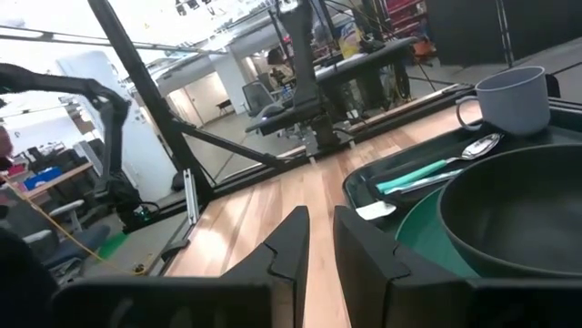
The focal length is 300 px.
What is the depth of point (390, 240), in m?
0.08
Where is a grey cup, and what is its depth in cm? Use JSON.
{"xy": [512, 91], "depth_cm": 42.3}
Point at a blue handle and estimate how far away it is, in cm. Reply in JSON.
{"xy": [437, 165], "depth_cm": 45.7}
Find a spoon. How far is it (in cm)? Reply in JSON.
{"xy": [484, 145], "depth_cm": 44.4}
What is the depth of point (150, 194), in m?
4.04
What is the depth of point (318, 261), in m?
0.39
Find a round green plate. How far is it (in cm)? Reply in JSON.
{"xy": [421, 233], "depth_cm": 31.5}
